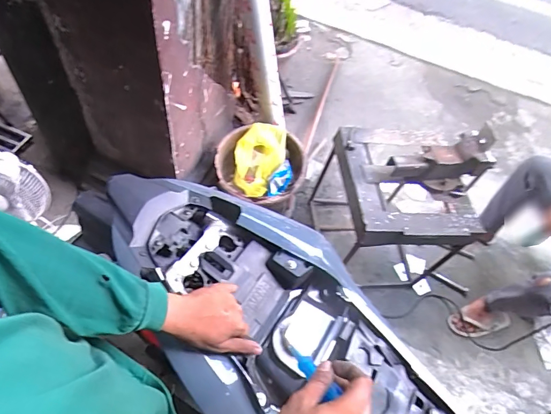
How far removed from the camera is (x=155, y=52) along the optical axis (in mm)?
1034

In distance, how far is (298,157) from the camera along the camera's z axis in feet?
5.26

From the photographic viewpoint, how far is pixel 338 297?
2.527ft

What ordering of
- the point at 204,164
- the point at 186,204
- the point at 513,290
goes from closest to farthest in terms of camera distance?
the point at 186,204
the point at 513,290
the point at 204,164

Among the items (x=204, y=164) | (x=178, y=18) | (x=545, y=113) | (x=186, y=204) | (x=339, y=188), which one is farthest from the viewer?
(x=545, y=113)

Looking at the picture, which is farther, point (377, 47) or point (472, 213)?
point (377, 47)

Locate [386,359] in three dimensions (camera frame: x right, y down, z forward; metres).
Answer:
(0.198, 0.275, 0.724)

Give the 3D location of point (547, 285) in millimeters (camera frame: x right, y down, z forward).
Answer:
(802, 231, 1218)

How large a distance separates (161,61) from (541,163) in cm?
134.3

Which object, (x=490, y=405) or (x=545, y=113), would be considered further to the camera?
(x=545, y=113)

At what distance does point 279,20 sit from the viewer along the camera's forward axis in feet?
6.40

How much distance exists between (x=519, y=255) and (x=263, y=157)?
1.20 m

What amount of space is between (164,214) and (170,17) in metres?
0.59

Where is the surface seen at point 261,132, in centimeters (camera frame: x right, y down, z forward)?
(-5.8, -30.1, 158.4)

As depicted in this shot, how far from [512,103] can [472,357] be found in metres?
1.58

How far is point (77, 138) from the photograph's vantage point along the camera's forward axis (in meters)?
1.53

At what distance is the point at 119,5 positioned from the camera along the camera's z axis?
0.96m

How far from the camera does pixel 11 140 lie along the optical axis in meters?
1.84

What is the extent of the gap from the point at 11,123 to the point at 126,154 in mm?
835

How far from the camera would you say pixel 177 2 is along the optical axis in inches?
39.96

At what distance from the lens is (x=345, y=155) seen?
4.506 ft

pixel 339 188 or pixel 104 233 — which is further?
pixel 339 188

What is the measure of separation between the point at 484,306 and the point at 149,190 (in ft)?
4.74
